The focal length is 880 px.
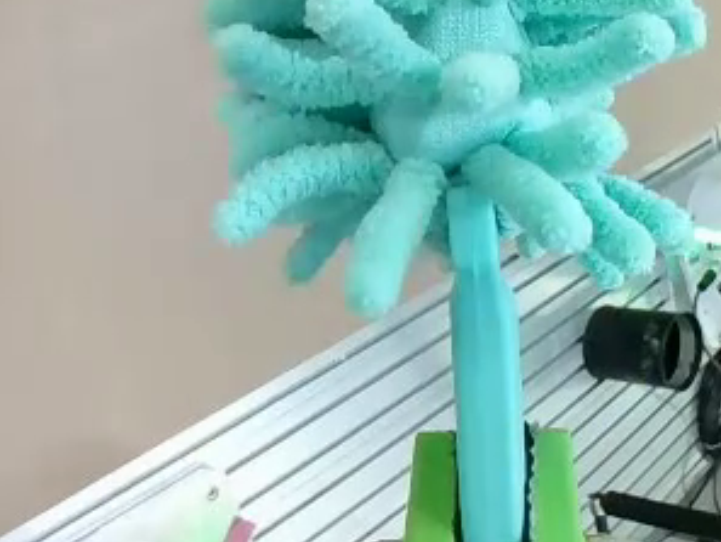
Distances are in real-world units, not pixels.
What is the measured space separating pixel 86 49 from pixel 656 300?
75.5cm

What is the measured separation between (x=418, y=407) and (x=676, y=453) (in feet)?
1.505

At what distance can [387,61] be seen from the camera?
10.8 centimetres

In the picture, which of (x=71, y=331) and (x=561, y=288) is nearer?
(x=71, y=331)

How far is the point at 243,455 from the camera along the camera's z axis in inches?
25.11

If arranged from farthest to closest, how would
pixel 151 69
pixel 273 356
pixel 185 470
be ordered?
pixel 185 470
pixel 273 356
pixel 151 69

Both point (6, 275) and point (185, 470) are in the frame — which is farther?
point (185, 470)

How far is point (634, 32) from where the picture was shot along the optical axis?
0.352ft

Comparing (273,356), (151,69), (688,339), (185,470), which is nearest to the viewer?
(151,69)

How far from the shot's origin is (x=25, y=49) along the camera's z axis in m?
0.377

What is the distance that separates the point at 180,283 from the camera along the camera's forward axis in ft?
1.443

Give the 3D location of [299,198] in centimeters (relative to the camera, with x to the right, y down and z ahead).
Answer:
(-0.8, -1.0, 11.9)

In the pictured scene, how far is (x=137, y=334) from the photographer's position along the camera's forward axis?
1.399 ft

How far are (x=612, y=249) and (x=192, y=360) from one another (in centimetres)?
35.2

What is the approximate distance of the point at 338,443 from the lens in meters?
0.693

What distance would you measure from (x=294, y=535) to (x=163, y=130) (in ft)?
1.205

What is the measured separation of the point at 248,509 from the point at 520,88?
57.5 cm

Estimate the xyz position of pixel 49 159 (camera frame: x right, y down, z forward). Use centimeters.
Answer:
(-14.5, -5.1, 39.1)

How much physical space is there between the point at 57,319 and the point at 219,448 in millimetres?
251

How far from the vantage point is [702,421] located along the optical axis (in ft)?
3.493

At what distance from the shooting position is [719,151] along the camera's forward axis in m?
1.040

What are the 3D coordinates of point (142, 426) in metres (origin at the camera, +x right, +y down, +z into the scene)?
(-0.111, 0.078, 0.432)

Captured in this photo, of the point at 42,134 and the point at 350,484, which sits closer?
the point at 42,134
